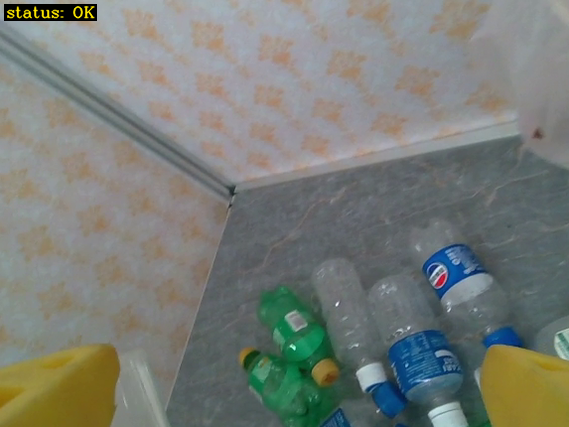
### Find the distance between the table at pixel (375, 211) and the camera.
56.8 centimetres

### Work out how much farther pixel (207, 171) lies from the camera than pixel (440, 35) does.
41.6 centimetres

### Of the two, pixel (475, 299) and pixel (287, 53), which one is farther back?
pixel (287, 53)

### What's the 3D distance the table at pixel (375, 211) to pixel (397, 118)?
13.9 centimetres

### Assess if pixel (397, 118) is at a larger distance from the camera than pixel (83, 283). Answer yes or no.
no

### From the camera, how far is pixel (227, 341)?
64.6 centimetres

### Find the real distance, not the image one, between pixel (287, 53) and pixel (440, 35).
19.0 centimetres

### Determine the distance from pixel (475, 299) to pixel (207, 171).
61.5 centimetres

